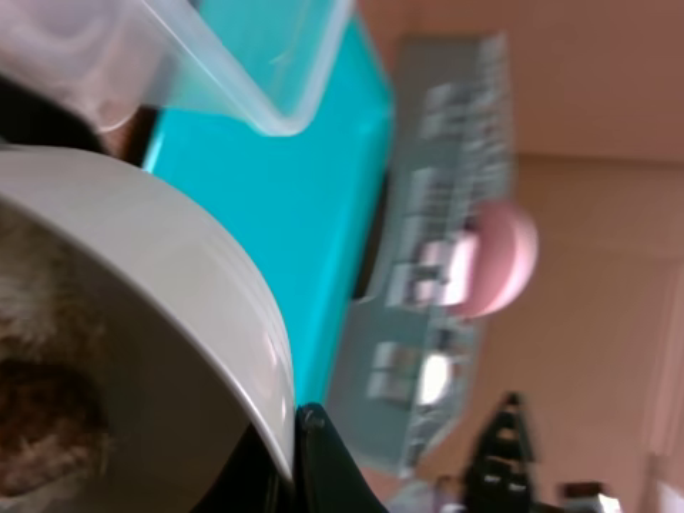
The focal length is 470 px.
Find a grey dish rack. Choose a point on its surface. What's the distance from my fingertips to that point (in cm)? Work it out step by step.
Where the fingertips would meet: at (287, 421), depth: about 9.5 cm
Grey dish rack: at (451, 168), depth: about 48.9 cm
Forward = object depth - fingertip depth = 48.9 - 9.5 = 39.4 cm
Right of the fingertips: about 16.9 cm
Down from the fingertips: about -12.8 cm
Total distance = sqrt(forward^2 + right^2 + down^2) = sqrt(39.4^2 + 16.9^2 + (-12.8)^2) = 44.7 cm
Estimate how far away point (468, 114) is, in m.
0.490
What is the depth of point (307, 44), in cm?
16.0
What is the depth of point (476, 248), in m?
0.693
